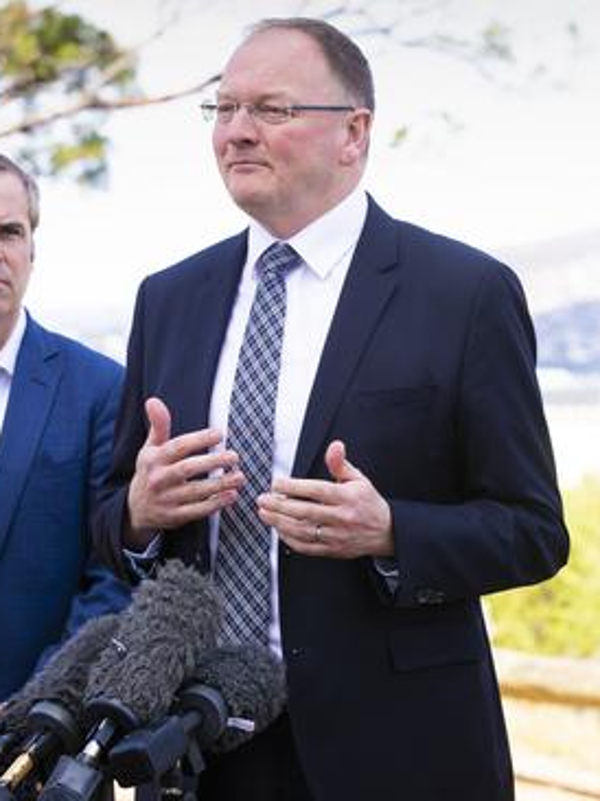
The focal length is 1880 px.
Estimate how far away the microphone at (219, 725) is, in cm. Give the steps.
Edge pixels: (126, 786), (268, 649)
Actual size parallel to the image plane ≈ 25.5 cm
Apparent size = √((268 − 126)² + (786 − 649)²) = 197 px
Distance = focal length × actual size ÷ apparent size = 1880 × 25.5 ÷ 197 = 243.4 cm
